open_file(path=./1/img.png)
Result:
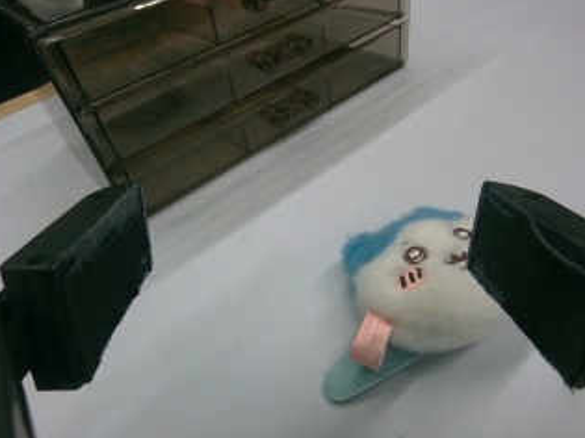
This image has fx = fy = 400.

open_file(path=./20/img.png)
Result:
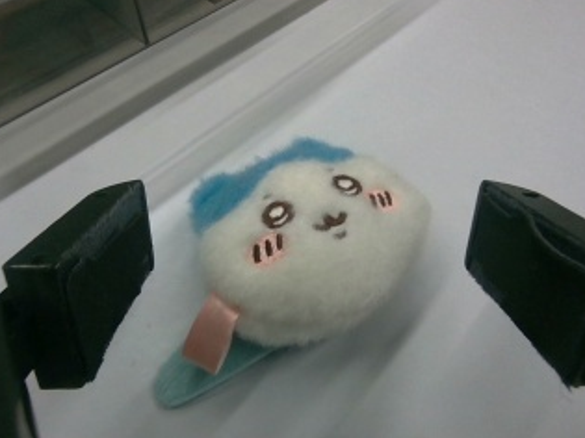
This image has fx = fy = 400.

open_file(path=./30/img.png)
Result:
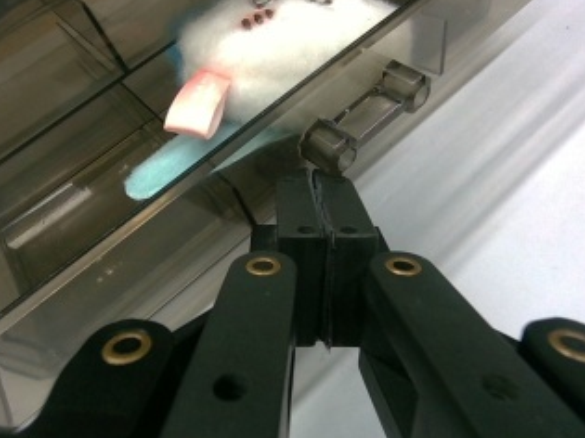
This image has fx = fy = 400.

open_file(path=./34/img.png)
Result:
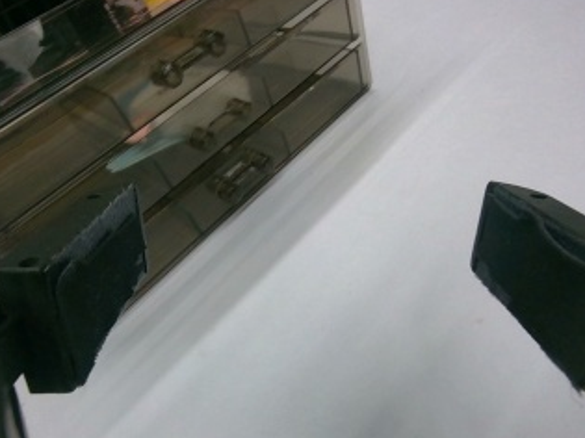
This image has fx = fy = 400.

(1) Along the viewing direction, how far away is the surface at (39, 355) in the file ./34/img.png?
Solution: Approximately 6.9 cm.
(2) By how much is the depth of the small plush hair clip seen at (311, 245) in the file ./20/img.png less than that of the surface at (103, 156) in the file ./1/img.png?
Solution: 9.3 cm.
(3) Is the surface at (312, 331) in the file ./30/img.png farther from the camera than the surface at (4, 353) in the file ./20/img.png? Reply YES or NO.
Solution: YES.
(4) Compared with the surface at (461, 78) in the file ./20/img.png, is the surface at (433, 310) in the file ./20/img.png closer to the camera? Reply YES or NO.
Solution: YES.
